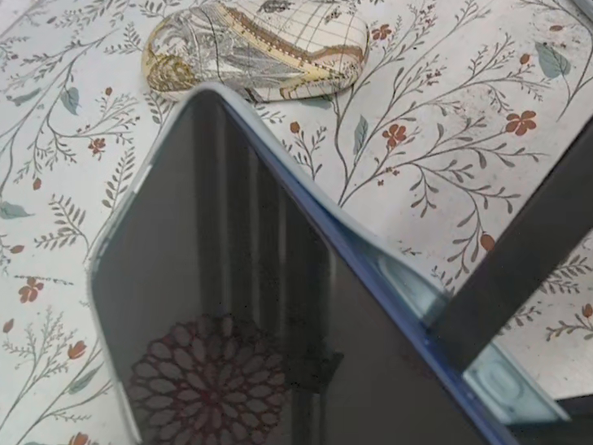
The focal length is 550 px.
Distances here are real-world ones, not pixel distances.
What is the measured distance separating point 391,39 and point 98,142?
0.701 feet

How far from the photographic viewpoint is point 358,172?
328 millimetres

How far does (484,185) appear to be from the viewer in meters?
0.293

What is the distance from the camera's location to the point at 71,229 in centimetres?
38.5

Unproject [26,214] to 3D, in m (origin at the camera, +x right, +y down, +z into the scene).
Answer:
(-0.172, -0.001, 0.405)

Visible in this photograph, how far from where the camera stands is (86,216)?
0.386m

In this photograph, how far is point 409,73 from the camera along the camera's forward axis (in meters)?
0.357

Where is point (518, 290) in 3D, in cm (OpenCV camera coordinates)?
(3.5, 1.0, 8.2)

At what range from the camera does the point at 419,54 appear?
1.192 feet

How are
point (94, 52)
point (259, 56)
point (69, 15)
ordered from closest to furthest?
point (259, 56)
point (94, 52)
point (69, 15)

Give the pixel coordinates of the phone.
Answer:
[314,400]

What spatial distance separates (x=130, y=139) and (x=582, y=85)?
0.975 feet

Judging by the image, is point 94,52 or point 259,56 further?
point 94,52

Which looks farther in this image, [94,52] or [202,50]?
[94,52]

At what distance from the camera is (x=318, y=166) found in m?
0.342

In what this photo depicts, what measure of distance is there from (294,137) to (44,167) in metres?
0.182

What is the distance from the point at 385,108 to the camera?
348mm

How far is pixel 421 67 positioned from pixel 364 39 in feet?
0.131
